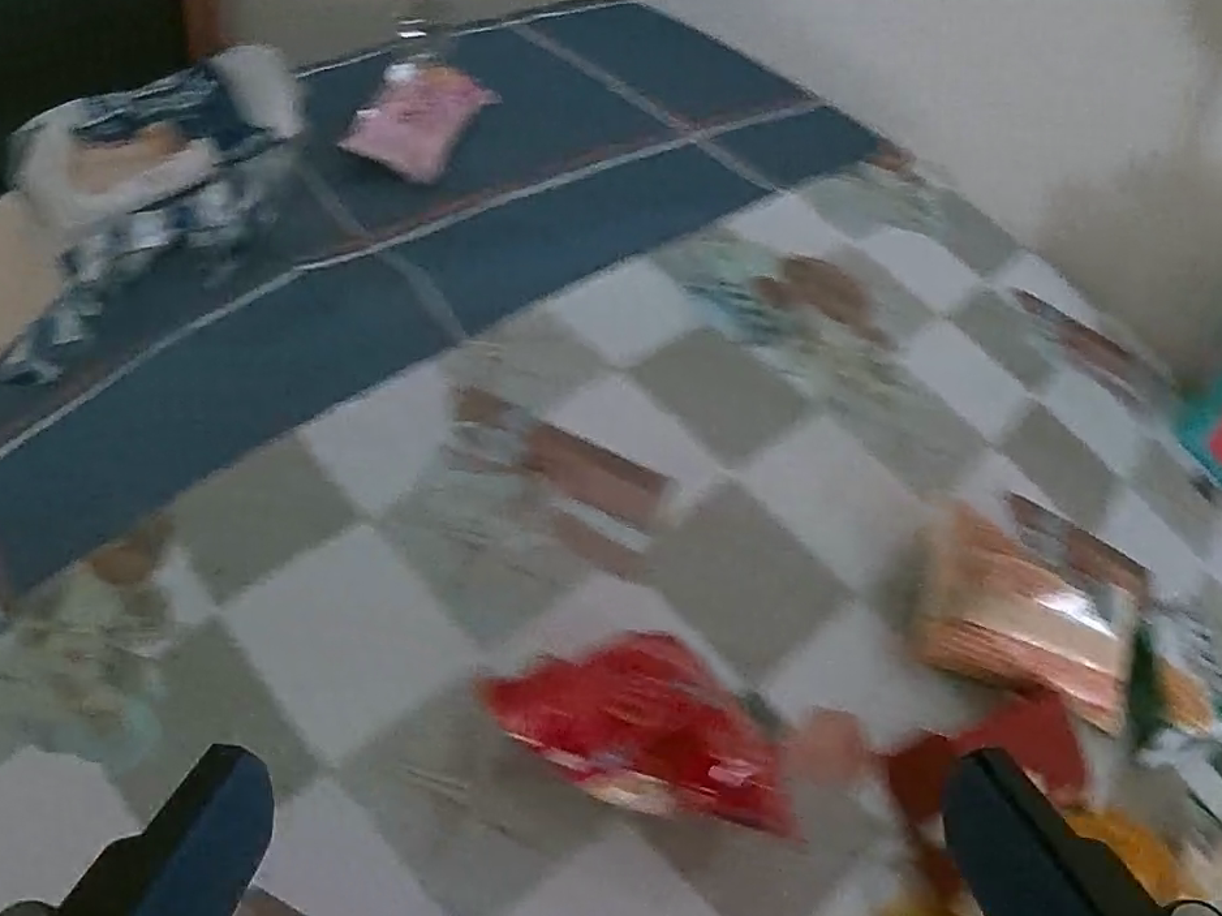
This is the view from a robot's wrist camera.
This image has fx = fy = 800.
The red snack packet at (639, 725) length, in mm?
76 mm or so.
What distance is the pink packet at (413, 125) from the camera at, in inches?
It's roughly 14.2 in from the lens.
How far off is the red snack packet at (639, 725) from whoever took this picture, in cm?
The camera is 19.0 cm from the red snack packet at (639, 725).
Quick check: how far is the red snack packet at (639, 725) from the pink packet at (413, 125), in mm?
320 mm or so.
